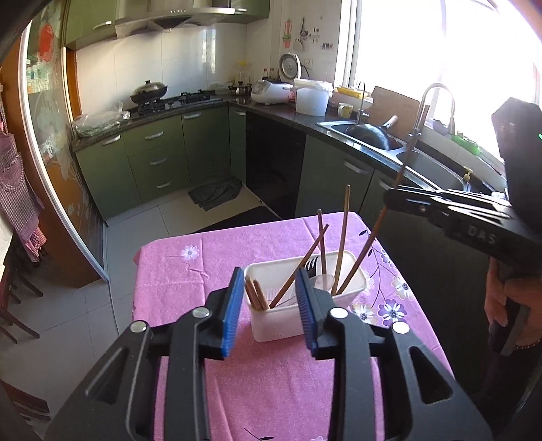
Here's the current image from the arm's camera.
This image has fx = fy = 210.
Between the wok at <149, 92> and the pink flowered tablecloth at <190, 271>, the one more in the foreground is the pink flowered tablecloth.
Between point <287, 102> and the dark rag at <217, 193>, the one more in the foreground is point <287, 102>.
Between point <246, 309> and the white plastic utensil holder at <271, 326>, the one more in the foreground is the white plastic utensil holder at <271, 326>.
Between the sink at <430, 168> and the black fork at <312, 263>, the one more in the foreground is the black fork.
